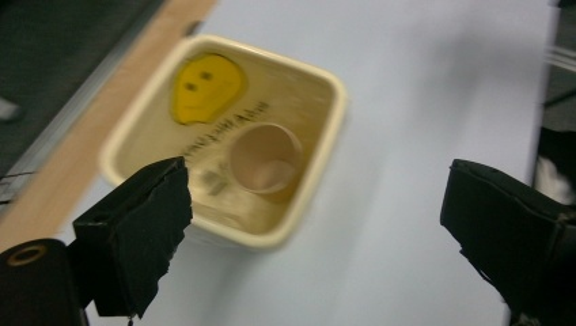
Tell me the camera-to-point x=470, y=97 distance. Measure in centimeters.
40.6
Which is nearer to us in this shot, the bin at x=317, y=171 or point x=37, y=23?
bin at x=317, y=171
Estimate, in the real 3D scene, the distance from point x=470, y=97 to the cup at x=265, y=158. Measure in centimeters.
29.6
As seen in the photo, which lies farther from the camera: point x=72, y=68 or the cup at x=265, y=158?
point x=72, y=68
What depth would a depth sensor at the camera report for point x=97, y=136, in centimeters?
42.2
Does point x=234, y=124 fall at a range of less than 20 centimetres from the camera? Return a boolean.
false
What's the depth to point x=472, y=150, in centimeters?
37.8
